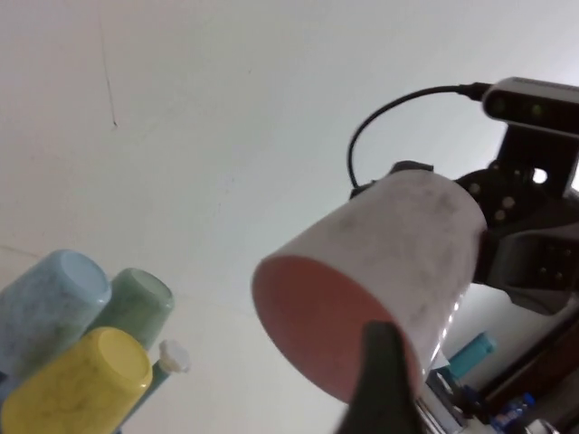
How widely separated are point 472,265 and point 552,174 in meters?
0.12

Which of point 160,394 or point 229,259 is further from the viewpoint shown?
point 229,259

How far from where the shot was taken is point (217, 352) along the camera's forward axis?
33.43 inches

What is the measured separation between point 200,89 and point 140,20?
10.7 cm

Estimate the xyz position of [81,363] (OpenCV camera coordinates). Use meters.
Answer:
(-0.137, 0.094, 0.368)

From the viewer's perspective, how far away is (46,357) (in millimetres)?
410

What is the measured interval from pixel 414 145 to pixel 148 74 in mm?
451

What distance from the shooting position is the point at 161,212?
2.372 feet

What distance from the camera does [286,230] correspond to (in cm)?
86.7

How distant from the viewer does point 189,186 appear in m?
0.72

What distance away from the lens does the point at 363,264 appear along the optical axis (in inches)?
7.07

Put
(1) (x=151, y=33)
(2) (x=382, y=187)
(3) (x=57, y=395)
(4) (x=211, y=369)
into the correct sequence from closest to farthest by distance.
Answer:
(2) (x=382, y=187)
(3) (x=57, y=395)
(1) (x=151, y=33)
(4) (x=211, y=369)

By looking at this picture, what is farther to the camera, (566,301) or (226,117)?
(226,117)

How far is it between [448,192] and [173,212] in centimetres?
54.4

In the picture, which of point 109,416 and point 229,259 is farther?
point 229,259

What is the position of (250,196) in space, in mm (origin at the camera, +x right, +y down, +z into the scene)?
(-52, -40, 780)

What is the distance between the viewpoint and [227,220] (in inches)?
31.10

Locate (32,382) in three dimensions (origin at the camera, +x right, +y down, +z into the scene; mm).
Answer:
(-177, 111, 384)

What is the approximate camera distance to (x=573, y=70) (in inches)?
37.87

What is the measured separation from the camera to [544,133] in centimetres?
30.4

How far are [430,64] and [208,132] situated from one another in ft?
1.12

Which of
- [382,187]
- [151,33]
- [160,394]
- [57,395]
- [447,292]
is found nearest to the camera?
[447,292]

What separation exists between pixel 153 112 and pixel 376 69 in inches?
12.13
